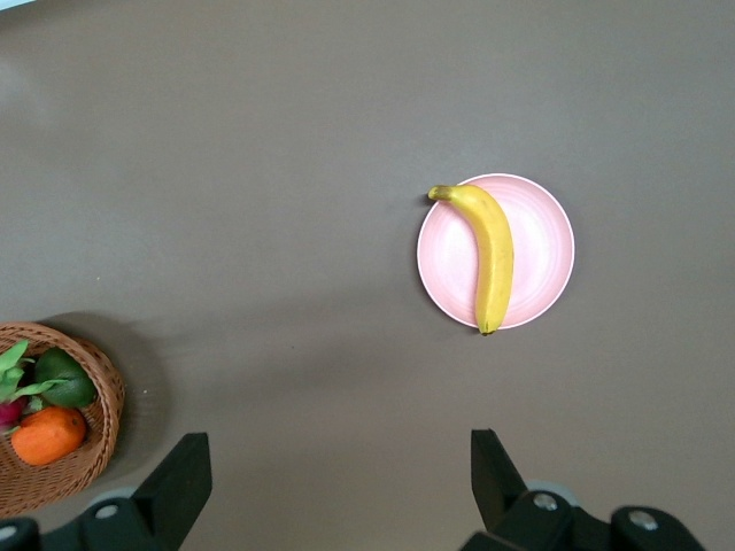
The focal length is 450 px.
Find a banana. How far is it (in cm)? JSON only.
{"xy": [471, 200], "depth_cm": 53.5}
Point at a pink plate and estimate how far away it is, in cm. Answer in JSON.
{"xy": [536, 217], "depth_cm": 56.3}
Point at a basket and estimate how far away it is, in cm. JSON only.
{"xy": [29, 488], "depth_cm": 59.9}
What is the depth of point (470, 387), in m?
0.60
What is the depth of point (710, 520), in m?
0.60
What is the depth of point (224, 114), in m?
0.58
